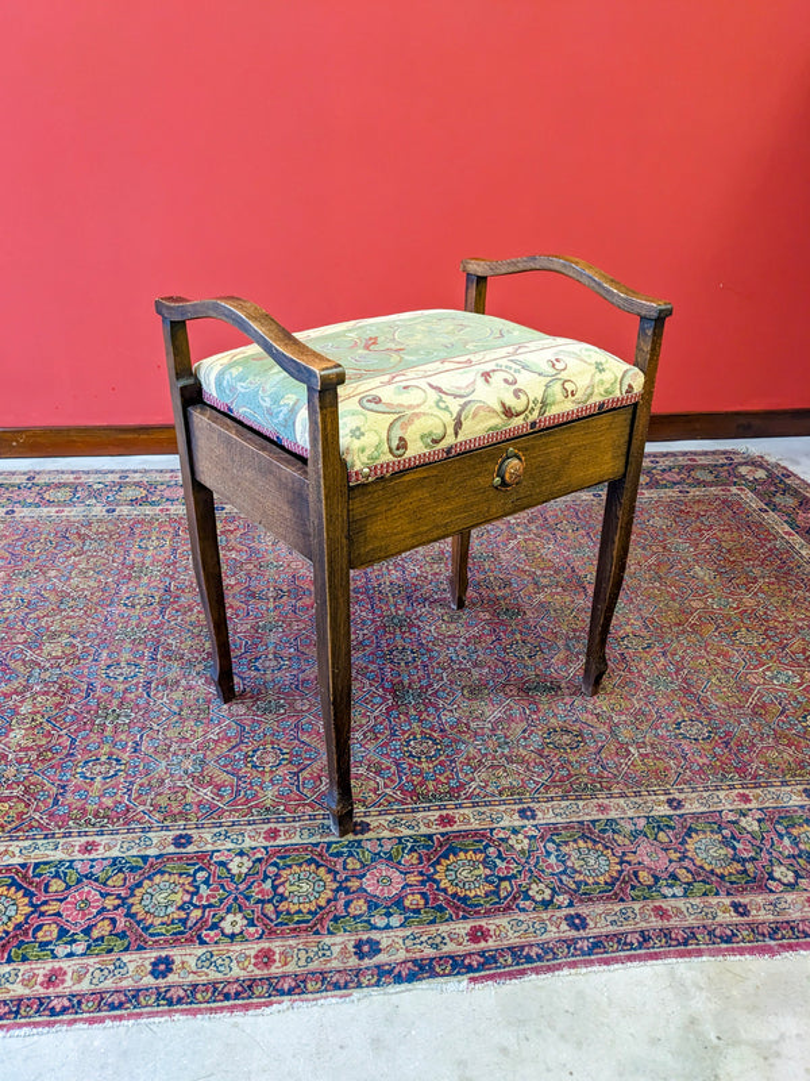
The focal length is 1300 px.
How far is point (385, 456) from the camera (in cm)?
158.5
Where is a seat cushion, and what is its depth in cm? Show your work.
Position in the image: (421, 388)
Edge pixels: (207, 396), (640, 376)
Span in the image = sqrt((640 - 207)**2 + (396 - 376)**2) = 433 px
Real span ~ 56.9 cm
Distance = focal length * real span / span in the image = 1300 * 56.9 / 433 = 170.8 cm
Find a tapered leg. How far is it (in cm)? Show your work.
Position in the image: (330, 600)
Edge pixels: (321, 393), (342, 835)
Span in the image = sqrt((342 - 321)**2 + (835 - 393)**2) = 442 px
Real span ~ 54.8 cm
Distance = focal length * real span / span in the image = 1300 * 54.8 / 442 = 161.2 cm
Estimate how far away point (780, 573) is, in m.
2.46
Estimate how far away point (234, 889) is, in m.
1.70
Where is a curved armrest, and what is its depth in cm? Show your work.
Position in the image: (578, 274)
Edge pixels: (465, 261), (670, 304)
Span in the image = sqrt((670 - 465)**2 + (304 - 261)**2) = 209 px
Real span ~ 30.1 cm
Distance = focal length * real span / span in the image = 1300 * 30.1 / 209 = 187.2 cm
